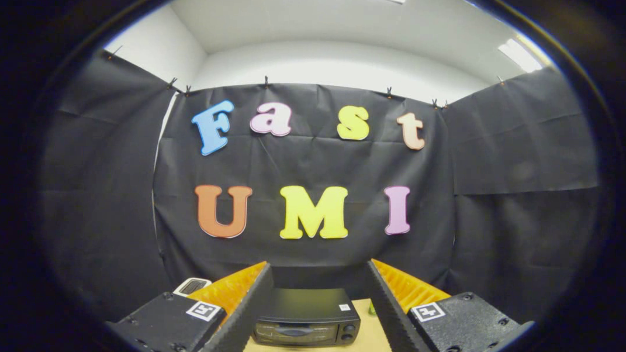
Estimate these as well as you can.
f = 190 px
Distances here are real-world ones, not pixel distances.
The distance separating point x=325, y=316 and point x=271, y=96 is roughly 129.7 cm.
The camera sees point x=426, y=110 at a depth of 113.6 cm.
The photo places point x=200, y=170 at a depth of 90.8 cm.
